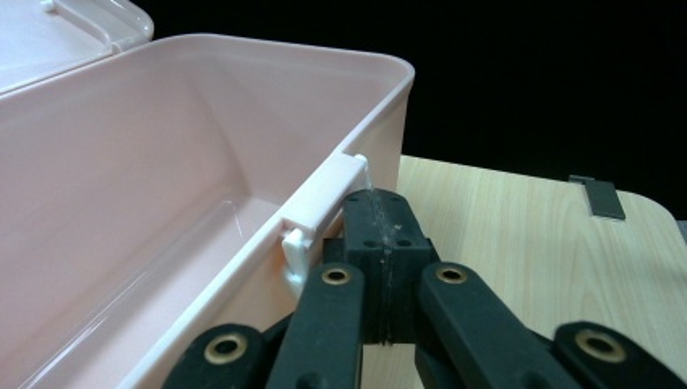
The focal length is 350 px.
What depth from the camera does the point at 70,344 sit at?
0.641 feet

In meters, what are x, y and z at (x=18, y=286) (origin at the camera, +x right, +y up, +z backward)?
(-0.168, -0.047, -0.181)

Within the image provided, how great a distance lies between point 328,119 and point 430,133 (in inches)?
21.77

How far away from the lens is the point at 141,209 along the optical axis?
0.23m

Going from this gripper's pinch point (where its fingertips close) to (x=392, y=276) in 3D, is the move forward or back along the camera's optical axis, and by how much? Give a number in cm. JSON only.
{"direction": "back", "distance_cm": 4.0}

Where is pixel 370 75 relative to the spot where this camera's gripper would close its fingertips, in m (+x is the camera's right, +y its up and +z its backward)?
(0.005, 0.073, -0.079)

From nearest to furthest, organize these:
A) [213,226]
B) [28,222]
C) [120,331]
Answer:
[28,222], [120,331], [213,226]

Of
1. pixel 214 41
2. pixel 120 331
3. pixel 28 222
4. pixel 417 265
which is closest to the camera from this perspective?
pixel 417 265

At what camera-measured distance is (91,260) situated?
205mm

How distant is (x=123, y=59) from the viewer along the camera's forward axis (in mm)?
214

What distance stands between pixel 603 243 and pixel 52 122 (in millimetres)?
340

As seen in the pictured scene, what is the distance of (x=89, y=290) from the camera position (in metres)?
0.21

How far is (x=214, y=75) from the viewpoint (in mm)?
238

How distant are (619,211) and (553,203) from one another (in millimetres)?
46

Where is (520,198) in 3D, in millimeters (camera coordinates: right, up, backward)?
(144, -3, -284)

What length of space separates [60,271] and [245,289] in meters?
0.18

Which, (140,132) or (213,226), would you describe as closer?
(140,132)

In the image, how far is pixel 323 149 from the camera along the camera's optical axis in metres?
0.24

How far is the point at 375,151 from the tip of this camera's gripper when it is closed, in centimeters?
3.8

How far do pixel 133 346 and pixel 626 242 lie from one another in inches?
12.65

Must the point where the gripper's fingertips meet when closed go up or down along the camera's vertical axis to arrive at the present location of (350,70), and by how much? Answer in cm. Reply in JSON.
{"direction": "up", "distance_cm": 7.7}

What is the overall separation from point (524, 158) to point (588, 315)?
0.54 meters

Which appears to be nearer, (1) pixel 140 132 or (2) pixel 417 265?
(2) pixel 417 265

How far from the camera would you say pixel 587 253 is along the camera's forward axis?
0.776 ft

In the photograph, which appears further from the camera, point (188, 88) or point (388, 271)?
point (188, 88)

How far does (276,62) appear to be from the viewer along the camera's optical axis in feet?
0.71

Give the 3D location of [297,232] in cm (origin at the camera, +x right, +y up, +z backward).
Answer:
(-1.0, -0.8, -7.8)
